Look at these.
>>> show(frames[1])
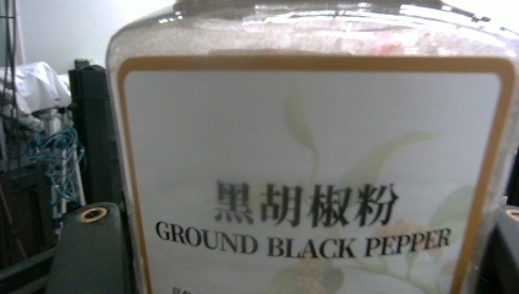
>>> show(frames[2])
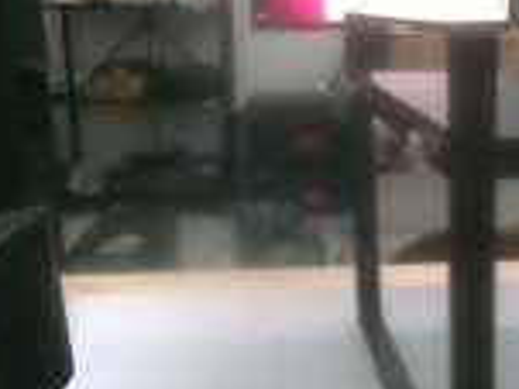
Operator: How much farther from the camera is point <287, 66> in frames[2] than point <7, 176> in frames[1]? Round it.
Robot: 179 cm
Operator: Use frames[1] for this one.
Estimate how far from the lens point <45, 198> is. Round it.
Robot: 162 cm
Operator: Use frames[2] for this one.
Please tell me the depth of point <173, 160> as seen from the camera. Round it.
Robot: 315 cm
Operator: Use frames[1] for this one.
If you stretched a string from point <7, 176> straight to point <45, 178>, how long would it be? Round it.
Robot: 29 cm
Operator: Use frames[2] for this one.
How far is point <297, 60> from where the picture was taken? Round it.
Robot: 312 cm
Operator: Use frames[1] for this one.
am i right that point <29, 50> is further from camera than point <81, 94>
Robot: yes
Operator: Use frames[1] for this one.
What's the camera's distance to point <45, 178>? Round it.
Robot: 162 cm
